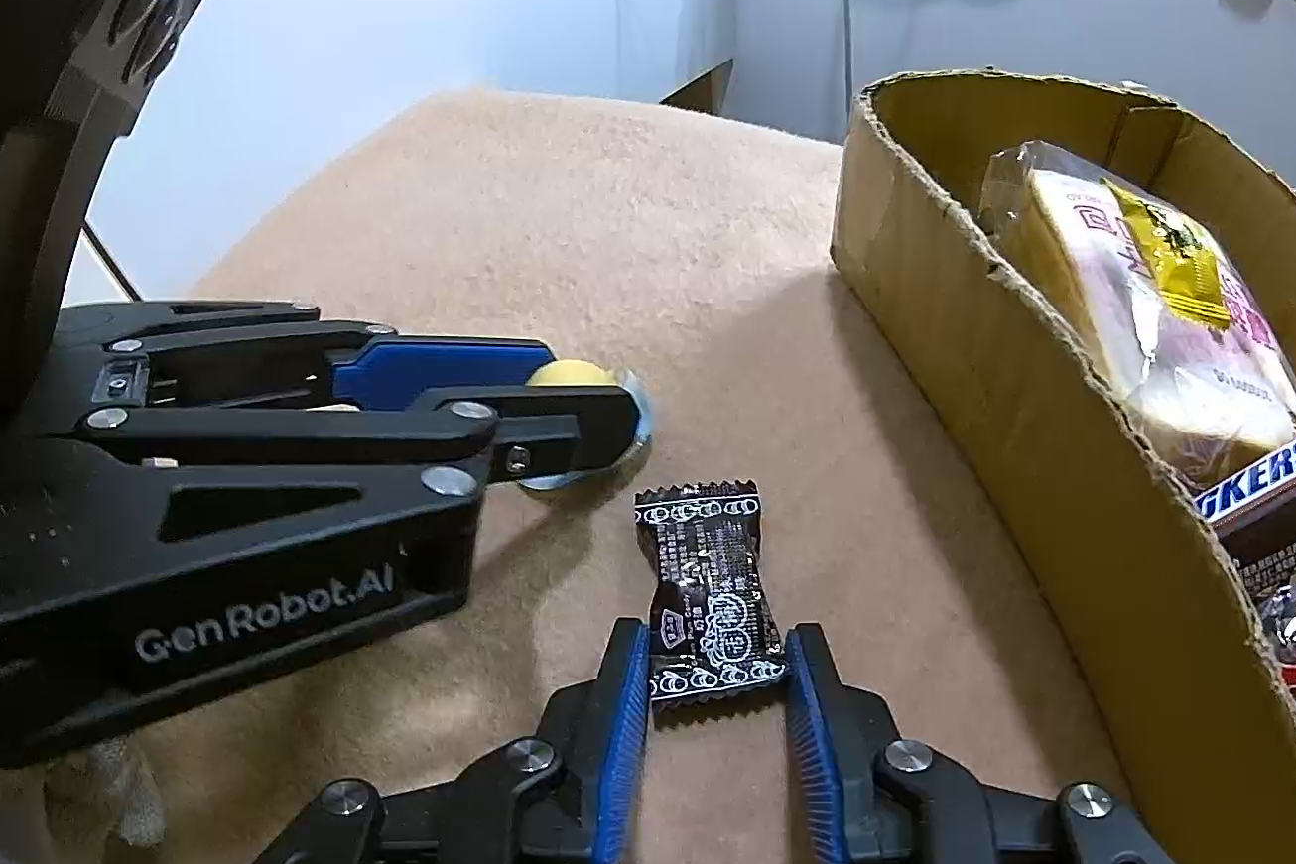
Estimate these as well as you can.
The cardboard box seen at (1054,414) stays put; if you carried the black candy wrapper there, would you move it right or left across the image? Answer: Right.
For reaching the black candy wrapper, does the cardboard box seen at (1054,414) go up or down in the picture? Answer: Down.
Is the width of the black candy wrapper under 0.4 inches? Answer: No.
